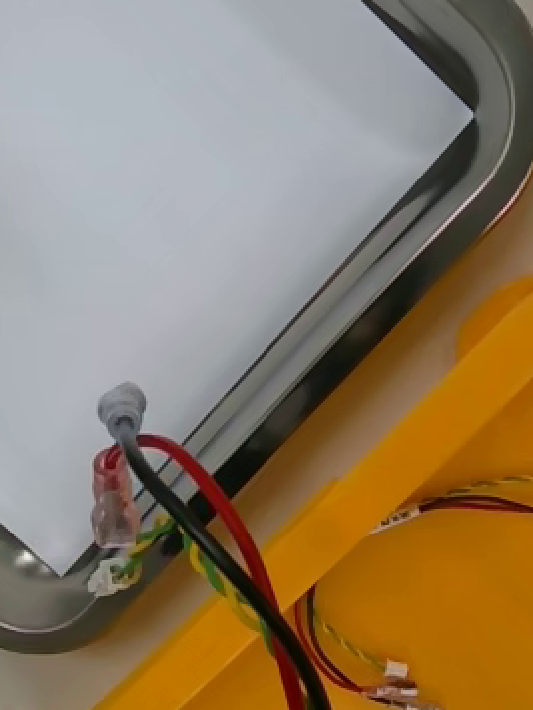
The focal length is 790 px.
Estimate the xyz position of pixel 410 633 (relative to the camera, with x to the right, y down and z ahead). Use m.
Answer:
(0.053, 0.103, 0.280)

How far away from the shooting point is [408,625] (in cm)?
27.9

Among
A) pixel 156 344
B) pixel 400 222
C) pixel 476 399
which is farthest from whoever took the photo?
pixel 156 344

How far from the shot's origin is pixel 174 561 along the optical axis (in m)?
0.285

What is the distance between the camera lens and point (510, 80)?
8.45 inches

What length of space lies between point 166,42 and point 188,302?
0.255ft

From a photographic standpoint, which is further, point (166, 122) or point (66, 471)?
point (66, 471)

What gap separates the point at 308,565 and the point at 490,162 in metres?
0.122

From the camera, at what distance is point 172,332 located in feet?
0.878

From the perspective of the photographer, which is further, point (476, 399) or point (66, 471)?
point (66, 471)

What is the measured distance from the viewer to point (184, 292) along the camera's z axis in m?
0.265

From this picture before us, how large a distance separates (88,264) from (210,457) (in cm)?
7.5

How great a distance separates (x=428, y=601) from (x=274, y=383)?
0.334 feet

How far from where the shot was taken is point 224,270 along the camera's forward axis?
261 mm

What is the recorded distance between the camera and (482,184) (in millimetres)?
220

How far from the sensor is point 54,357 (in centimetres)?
27.4

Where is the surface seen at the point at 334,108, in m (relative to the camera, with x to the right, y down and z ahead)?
(0.021, -0.074, 0.248)

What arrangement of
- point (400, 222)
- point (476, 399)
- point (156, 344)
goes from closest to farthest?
1. point (476, 399)
2. point (400, 222)
3. point (156, 344)

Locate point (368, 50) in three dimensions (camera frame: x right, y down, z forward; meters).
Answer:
(0.031, -0.090, 0.244)

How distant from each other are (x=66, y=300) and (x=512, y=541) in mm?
174

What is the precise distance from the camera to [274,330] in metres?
0.263

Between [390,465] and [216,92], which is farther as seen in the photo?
[216,92]

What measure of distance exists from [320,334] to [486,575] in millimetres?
109
